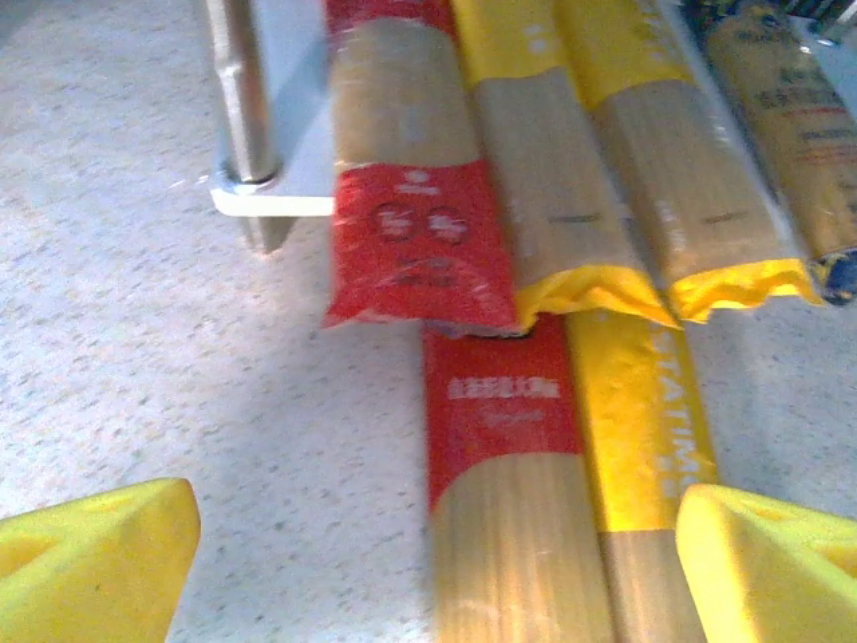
Picture a shutter sliding down over the image from the top. Which gets covered first: the yellow pack at [635, 382] or the red plastic spaghetti pack at [418, 235]? Format: JSON

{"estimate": "the red plastic spaghetti pack"}

Suppose the red plastic spaghetti pack at [418, 235] gets towed away from the yellow pack at [635, 382]. Which side of the red plastic spaghetti pack at [418, 235] is at the front, right or left? Format: JSON

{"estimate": "left"}

Which half of the photo should I crop off to keep the yellow pack at [635, 382], right or left? Format: JSON

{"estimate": "left"}

